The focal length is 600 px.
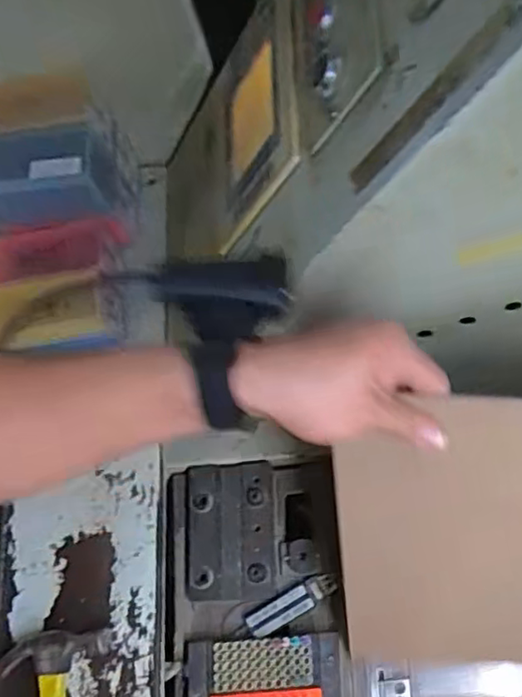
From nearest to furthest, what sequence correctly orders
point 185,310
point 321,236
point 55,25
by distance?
point 185,310
point 321,236
point 55,25

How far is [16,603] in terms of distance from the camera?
24.23 inches

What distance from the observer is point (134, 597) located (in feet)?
1.909

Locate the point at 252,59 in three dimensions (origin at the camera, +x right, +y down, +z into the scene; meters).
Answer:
(0.007, -0.239, 0.636)

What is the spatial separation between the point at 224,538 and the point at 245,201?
1.114ft

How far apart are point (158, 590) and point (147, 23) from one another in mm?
571

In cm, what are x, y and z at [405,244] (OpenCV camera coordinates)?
(10.4, -6.4, 43.2)

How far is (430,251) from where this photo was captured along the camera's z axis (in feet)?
1.428

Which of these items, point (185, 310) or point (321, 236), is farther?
point (321, 236)

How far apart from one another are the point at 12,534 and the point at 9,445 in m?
0.320

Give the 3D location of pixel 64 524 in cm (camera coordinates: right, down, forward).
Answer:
(-19.5, 19.0, 64.1)

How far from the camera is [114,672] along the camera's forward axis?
0.555 metres

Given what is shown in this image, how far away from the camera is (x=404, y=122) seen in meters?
0.384

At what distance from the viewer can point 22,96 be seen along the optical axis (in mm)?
760

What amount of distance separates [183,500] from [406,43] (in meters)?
0.514

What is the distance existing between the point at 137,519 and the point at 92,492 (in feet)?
0.194

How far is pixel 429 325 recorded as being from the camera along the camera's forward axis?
519 mm

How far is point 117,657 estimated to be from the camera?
560 millimetres

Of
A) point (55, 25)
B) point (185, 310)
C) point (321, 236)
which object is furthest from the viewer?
point (55, 25)

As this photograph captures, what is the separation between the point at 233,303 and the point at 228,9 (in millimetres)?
781

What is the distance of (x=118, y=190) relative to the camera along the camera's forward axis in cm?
80.3
